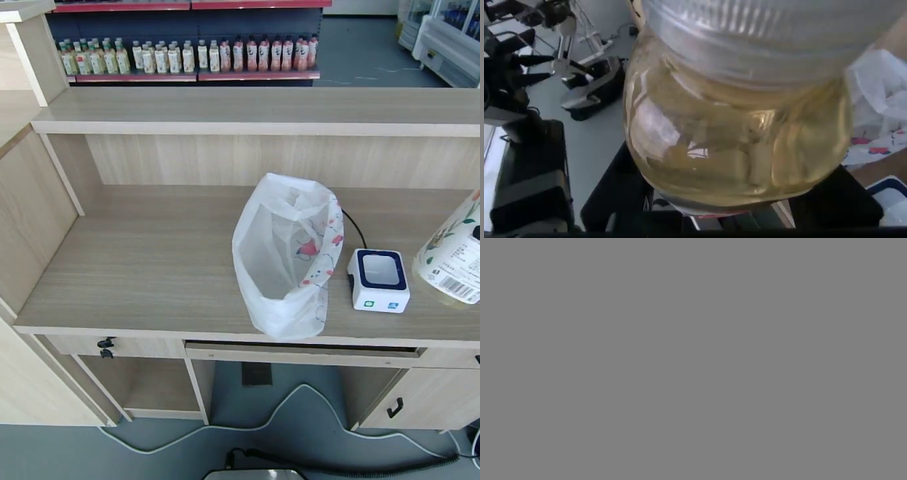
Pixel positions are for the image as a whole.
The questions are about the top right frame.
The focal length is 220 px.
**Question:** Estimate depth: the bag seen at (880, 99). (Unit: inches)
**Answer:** 17.3

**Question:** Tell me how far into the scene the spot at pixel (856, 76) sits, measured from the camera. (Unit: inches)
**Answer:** 17.7

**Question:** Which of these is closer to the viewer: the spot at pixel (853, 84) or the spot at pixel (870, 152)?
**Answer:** spot at pixel (870, 152)

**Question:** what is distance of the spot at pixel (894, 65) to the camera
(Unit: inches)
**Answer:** 16.3

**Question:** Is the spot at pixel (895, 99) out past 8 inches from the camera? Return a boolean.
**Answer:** true

